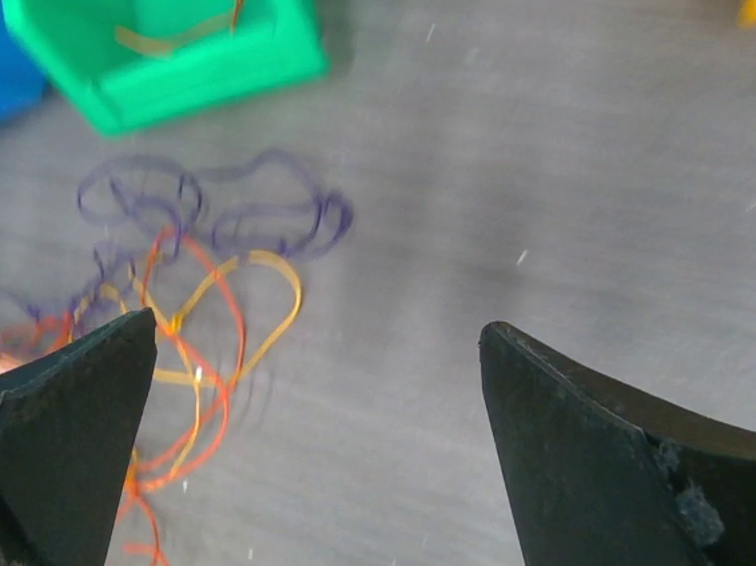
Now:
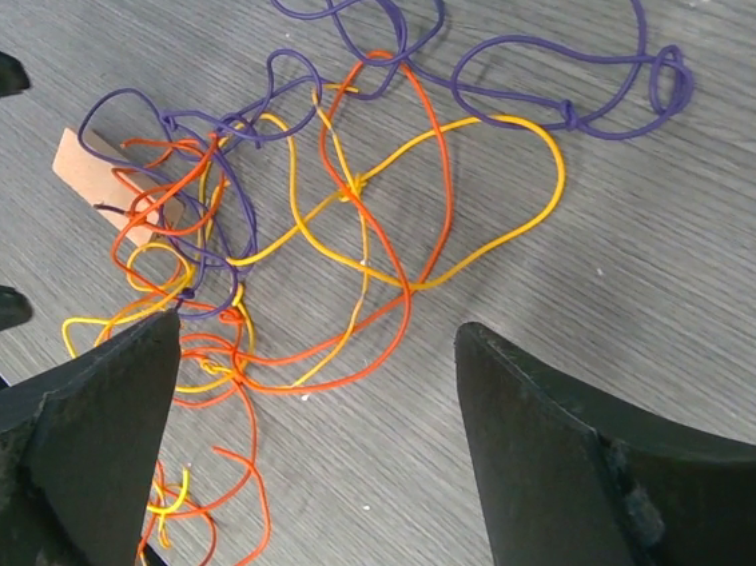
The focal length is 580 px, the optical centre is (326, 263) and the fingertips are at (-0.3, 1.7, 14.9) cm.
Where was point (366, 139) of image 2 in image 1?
[174, 288]
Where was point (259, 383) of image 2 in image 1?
[148, 481]
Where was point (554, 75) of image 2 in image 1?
[276, 221]
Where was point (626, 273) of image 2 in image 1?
[358, 330]
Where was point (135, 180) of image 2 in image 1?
[16, 358]
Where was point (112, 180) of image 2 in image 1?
out of view
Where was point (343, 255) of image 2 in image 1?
[180, 372]
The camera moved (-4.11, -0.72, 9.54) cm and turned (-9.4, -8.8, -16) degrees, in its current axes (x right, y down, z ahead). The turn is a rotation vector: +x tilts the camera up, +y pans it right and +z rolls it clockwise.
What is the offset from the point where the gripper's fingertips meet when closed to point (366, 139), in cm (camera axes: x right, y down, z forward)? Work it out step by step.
In image 1: (174, 288)
Lens distortion: small
Corrected for the turn = (174, 288) rotated by (9.4, 8.8, 16) degrees = (276, 164)
Shift in x = 276 - 366 = -90 px
Pixels from centre = 276 - 326 = -50 px
Depth = (focal length × move right - pixels from centre × move ahead) / shift = (580 × (-4.11) - (-50) × 9.54) / (-90) = (-2383.8 - (-477)) / (-90) = -1906.8 / (-90) = 21.2 cm
Right of the camera = (x - centre x) × depth / focal length = (366 - 326) × 21.2 / 580 = 1.5 cm
Down from the camera = (y - centre y) × depth / focal length = (139 - 263) × 21.2 / 580 = -4.5 cm
Offset = (right, down, depth) - fingertips = (1.5, -4.5, 21.2) - (-0.3, 1.7, 14.9) = (1.8, -6.2, 6.3) cm
Is that point where the fingertips would close? no
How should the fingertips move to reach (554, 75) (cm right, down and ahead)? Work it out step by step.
In image 1: (276, 221)
Lens distortion: small
Corrected for the turn = (276, 221) rotated by (9.4, 8.8, 16) degrees = (392, 124)
Shift in x = 392 - 554 = -162 px
Pixels from centre = 392 - 326 = 66 px
Depth = (focal length × move right - pixels from centre × move ahead) / shift = (580 × (-4.11) - 66 × 9.54) / (-162) = (-2383.8 - 629.64) / (-162) = -3013.44 / (-162) = 18.6 cm
Right of the camera = (x - centre x) × depth / focal length = (554 - 326) × 18.6 / 580 = 7.3 cm
Down from the camera = (y - centre y) × depth / focal length = (75 - 263) × 18.6 / 580 = -6.0 cm
Offset = (right, down, depth) - fingertips = (7.3, -6.0, 18.6) - (-0.3, 1.7, 14.9) = (7.6, -7.7, 3.7) cm
Is that point where the fingertips would close? no
